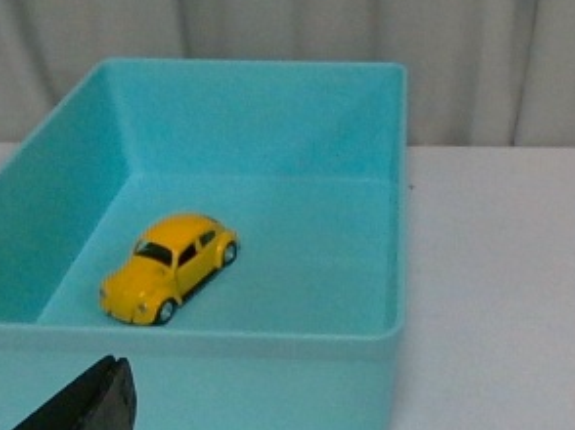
When adding a border on one side to centre the toy, which side is left without a border, right or left?
Right
Hooking the toy and towing it leftward across the picture would take it which way, toward the centre or away from the centre?
Away from the centre
Turn this picture through a full turn: is the turquoise plastic bin at (167, 124) then on the left or right of it?
Left
Panning which way, left or right, would carry the turquoise plastic bin at (167, 124) out of view before it ever reaches the centre?
Right
